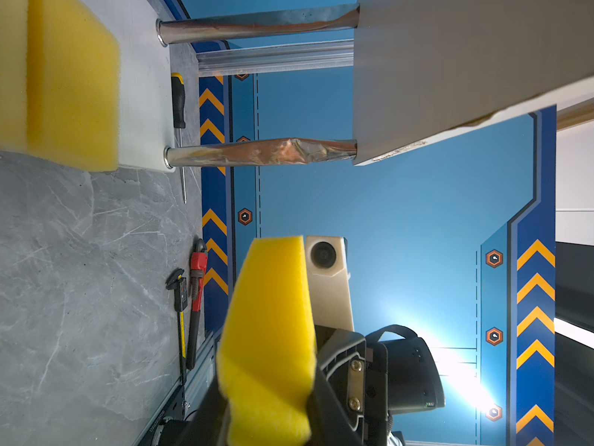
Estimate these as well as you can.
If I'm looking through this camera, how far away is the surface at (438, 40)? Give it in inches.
6.1 in

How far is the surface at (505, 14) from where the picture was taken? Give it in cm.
11.1 cm

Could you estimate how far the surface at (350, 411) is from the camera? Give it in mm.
75 mm

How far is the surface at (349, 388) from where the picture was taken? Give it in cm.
7.5 cm

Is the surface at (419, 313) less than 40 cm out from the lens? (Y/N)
N

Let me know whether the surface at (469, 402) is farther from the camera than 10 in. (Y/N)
Y

